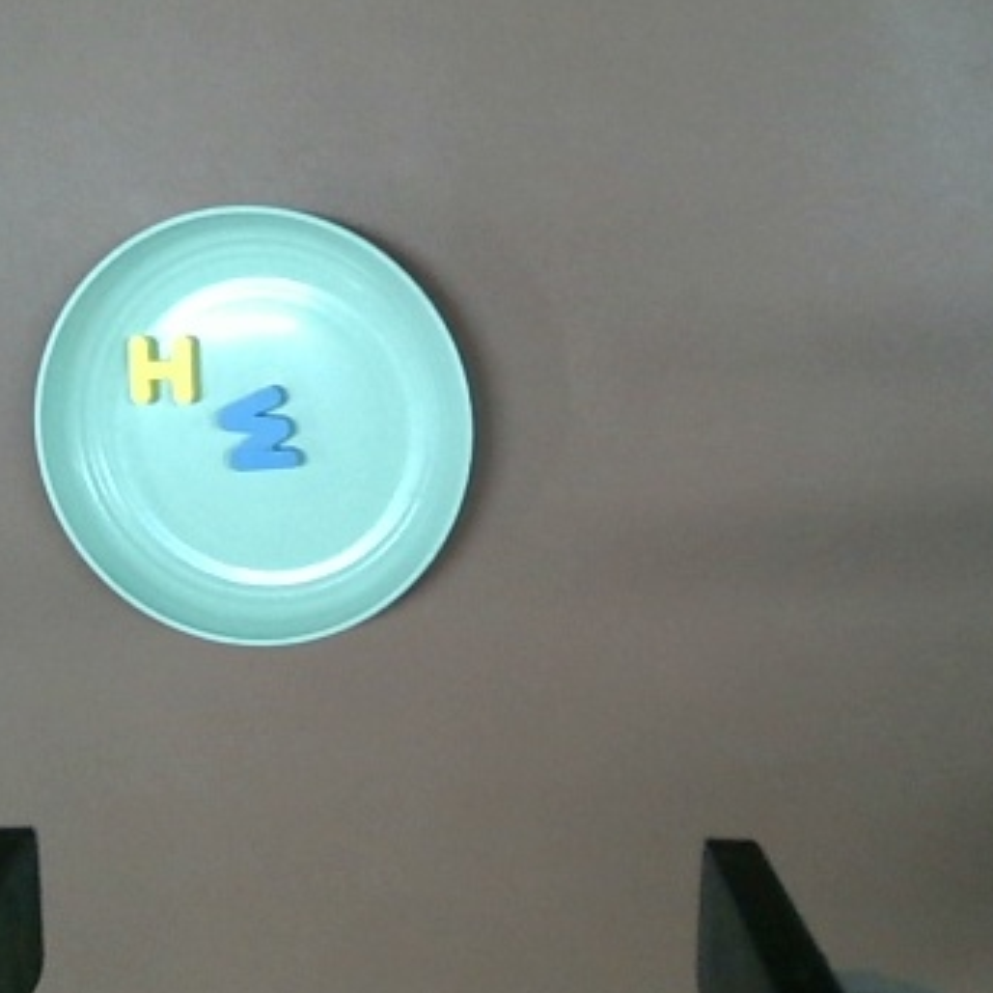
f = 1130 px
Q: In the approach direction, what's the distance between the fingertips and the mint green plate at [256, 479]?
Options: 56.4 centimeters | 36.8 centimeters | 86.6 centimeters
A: 36.8 centimeters
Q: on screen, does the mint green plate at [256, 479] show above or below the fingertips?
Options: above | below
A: above
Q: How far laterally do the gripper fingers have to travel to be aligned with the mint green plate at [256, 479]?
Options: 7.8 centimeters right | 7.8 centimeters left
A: 7.8 centimeters left
